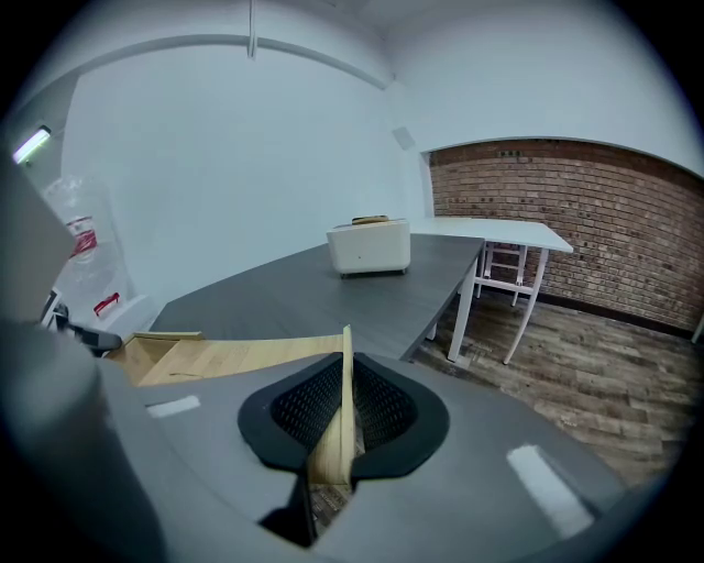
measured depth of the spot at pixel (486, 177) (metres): 1.057
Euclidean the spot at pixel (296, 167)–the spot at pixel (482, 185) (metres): 1.492
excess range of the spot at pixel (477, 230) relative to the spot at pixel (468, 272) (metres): 0.363
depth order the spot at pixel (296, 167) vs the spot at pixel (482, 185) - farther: spot at pixel (482, 185)
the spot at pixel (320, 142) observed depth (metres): 0.817
